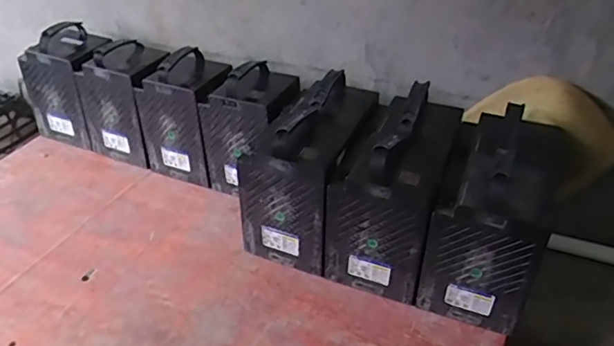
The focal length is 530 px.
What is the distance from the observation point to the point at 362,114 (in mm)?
1079

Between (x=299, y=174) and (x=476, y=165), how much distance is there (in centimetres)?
30.0

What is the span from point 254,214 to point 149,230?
277 mm

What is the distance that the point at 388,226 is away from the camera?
89.3cm

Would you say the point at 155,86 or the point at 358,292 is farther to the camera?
the point at 155,86

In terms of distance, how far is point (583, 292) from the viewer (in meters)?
1.138

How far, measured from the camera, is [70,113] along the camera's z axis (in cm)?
133.1

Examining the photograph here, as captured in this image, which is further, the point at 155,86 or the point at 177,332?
the point at 155,86

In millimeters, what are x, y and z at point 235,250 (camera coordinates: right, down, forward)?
(-147, 159, 1098)

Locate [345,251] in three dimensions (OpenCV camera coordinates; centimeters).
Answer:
(7.0, 14.3, 97.2)

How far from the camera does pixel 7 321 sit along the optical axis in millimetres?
960

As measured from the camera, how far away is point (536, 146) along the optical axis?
108.3 cm

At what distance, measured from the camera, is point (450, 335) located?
3.066ft

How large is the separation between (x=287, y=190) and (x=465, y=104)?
46.1cm

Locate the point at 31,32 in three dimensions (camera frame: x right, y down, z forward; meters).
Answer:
(-0.783, -0.398, 1.517)

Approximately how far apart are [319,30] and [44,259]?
0.756 m

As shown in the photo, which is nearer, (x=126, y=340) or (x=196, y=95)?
(x=126, y=340)

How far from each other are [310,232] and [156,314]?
318 mm

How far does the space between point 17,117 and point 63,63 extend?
20.68 inches

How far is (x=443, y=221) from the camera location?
2.774ft

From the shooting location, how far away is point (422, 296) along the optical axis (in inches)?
37.87

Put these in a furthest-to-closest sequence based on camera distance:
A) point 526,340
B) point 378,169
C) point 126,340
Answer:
1. point 526,340
2. point 126,340
3. point 378,169

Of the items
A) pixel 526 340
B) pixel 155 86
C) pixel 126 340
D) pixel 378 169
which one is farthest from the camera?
pixel 155 86
